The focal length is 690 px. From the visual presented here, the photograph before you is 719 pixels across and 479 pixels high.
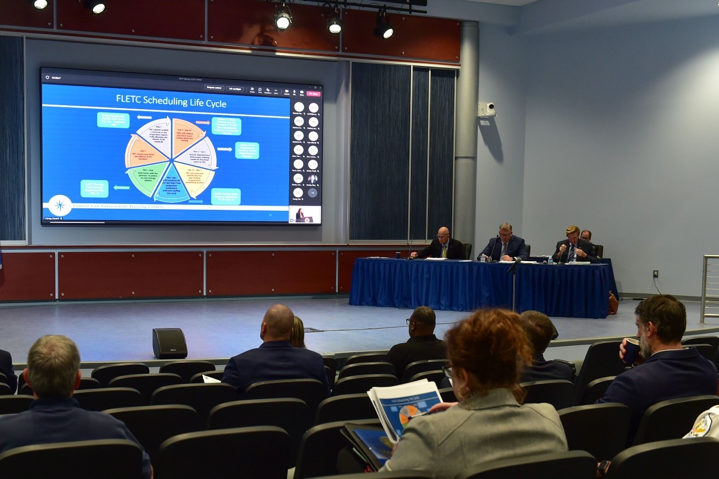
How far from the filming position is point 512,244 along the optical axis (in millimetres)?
8680

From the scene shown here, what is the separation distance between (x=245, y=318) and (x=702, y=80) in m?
7.28

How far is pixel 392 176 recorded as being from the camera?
1023cm

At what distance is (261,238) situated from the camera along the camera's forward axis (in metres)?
9.84

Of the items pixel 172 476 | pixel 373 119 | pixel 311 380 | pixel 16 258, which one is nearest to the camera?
pixel 172 476

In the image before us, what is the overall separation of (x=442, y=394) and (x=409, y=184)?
797 centimetres

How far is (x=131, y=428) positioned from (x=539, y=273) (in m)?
6.52

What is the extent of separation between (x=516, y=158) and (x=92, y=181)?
6.45m

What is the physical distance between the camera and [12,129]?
8.42 metres

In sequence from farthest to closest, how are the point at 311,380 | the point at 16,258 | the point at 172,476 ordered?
1. the point at 16,258
2. the point at 311,380
3. the point at 172,476

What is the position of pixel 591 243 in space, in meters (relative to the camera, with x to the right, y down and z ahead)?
(3.09, 0.06, 9.23)

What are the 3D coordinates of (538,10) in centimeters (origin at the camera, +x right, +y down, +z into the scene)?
(277, -353, 1068)

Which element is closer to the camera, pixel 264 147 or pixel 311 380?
pixel 311 380

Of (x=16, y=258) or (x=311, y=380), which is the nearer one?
(x=311, y=380)

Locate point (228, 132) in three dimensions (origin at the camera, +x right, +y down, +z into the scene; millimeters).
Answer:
(-1796, -1467, 9453)

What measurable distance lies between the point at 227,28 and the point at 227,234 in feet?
9.12

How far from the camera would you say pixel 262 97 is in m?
9.64

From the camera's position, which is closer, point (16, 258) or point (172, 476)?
point (172, 476)

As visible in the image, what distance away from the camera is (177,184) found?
364 inches

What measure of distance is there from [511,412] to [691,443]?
472 millimetres

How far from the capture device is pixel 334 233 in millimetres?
10219

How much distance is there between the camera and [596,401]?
2.77 meters

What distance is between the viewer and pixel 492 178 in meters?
11.0
